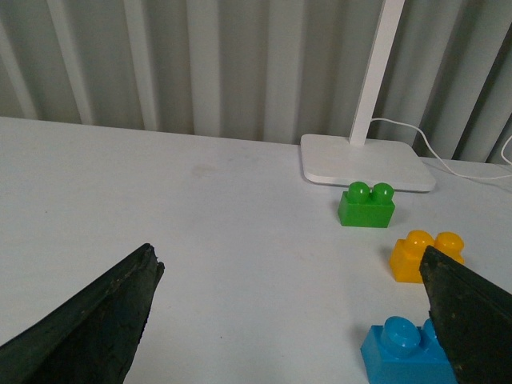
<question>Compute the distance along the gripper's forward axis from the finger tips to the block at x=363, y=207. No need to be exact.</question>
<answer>Close to 29 cm.</answer>
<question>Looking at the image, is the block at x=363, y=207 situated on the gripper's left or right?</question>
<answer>I'm going with right.</answer>
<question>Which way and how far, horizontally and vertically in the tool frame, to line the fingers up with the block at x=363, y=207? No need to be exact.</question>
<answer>It's 14 cm to the right and 16 cm down.</answer>
